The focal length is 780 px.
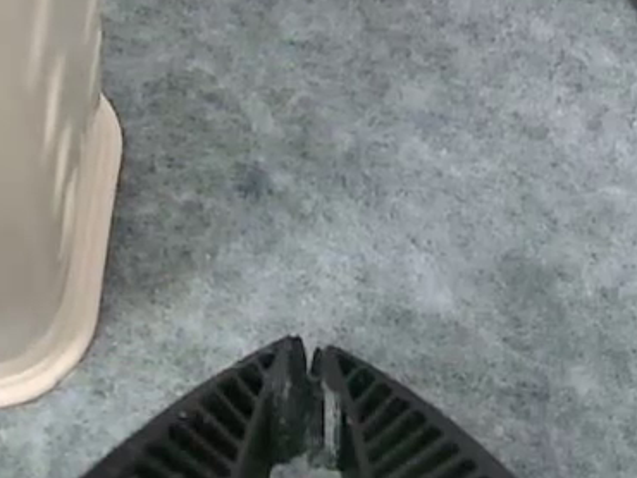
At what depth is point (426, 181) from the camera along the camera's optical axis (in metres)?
0.19

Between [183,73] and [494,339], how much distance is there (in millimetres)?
96

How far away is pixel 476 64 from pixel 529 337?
0.241 ft

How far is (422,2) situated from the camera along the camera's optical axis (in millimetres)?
208

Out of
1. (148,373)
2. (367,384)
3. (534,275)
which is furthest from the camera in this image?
(534,275)

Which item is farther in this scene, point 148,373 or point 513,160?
point 513,160

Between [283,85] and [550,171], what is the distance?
72 mm

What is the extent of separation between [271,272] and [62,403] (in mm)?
50

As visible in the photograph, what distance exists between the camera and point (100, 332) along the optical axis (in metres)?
0.16

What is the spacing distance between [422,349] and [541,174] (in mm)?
58

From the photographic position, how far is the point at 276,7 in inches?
7.75

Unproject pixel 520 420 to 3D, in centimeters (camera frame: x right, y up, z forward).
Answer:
(4.5, -4.1, 17.5)

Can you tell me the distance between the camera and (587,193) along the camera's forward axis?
0.20 meters

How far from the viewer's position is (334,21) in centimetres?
19.9

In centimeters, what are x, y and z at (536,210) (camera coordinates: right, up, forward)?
(5.5, 0.7, 19.4)

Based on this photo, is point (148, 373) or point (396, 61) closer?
point (148, 373)

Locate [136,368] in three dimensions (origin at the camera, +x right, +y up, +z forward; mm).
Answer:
(-37, -26, 161)

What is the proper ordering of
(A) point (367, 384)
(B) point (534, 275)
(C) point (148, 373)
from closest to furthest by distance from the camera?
(A) point (367, 384) → (C) point (148, 373) → (B) point (534, 275)

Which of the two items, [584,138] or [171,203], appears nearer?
[171,203]

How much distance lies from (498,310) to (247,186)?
65mm

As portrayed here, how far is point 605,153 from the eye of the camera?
20.5 centimetres

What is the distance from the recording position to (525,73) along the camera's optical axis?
0.681ft

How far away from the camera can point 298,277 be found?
0.571ft
